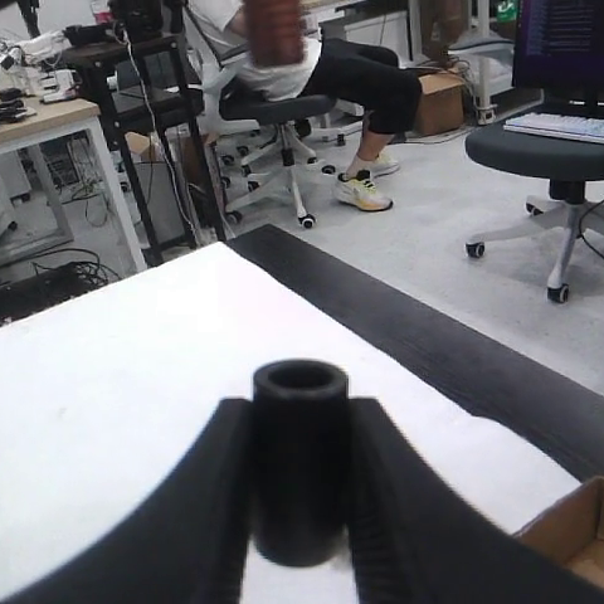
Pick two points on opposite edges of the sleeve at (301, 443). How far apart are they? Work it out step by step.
Actual size ≈ 3.7 cm
Edges: (301, 359), (301, 566)
Apparent size = 566 - 359 = 207 px
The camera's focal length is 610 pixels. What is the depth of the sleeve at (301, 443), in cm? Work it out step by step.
Depth = focal length * actual size / apparent size = 610 * 3.7 / 207 = 10.9 cm
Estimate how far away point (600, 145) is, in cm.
156.0
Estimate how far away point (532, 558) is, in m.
0.069
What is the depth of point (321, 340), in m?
0.533
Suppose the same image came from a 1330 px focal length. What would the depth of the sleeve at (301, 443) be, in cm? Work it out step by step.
Depth = focal length * actual size / apparent size = 1330 * 3.7 / 207 = 23.8 cm
